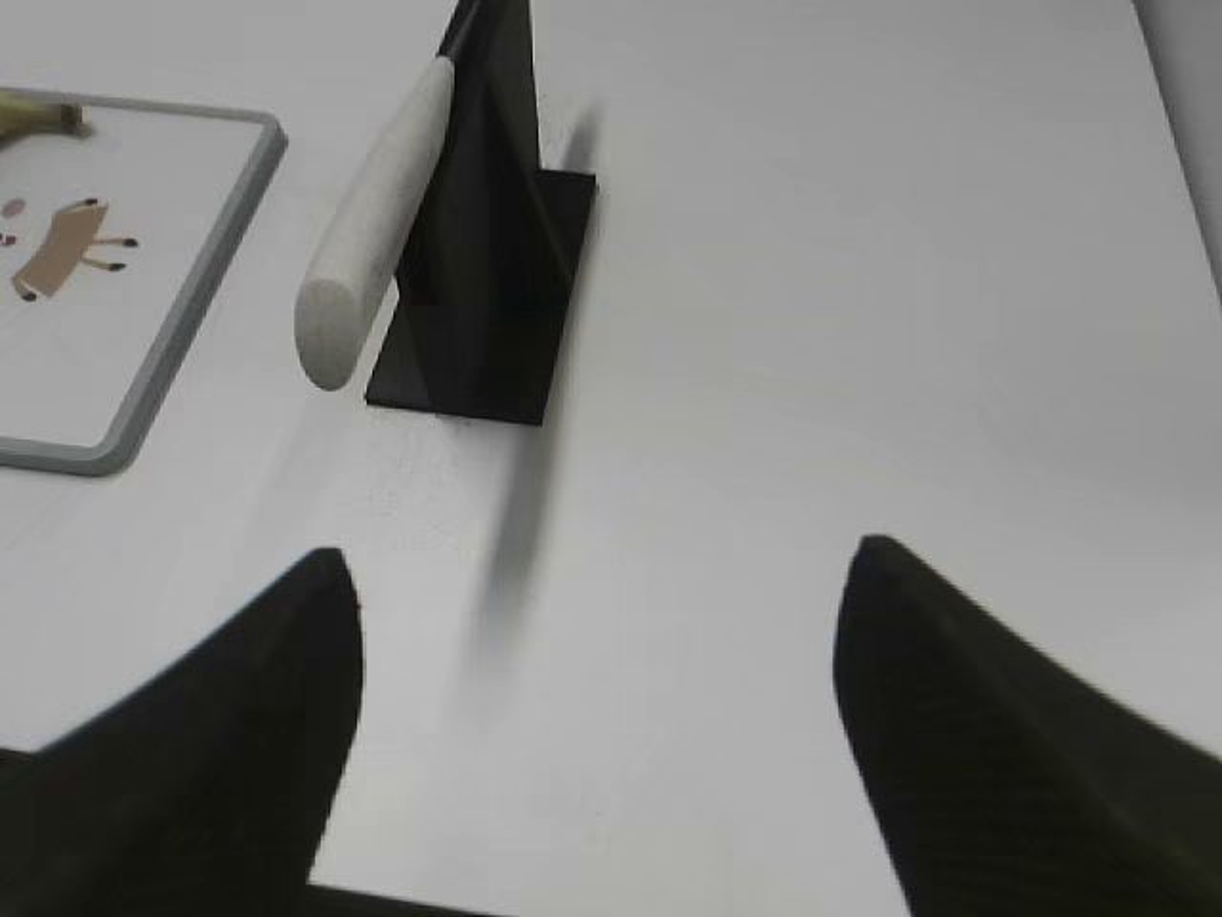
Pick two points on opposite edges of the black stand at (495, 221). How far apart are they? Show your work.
Physical size ≈ 16.9 cm
Endpoints: (453, 414), (532, 55)
Size in pixels = √((532 - 453)² + (414 - 55)²) = 368 px
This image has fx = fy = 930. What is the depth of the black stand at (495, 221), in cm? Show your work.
Depth = focal length × physical size / size in pixels = 930 × 16.9 / 368 = 42.7 cm
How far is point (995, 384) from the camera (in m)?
0.42
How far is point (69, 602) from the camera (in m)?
0.36
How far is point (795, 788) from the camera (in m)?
0.33
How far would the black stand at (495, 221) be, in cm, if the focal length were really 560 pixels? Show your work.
Depth = focal length × physical size / size in pixels = 560 × 16.9 / 368 = 25.7 cm
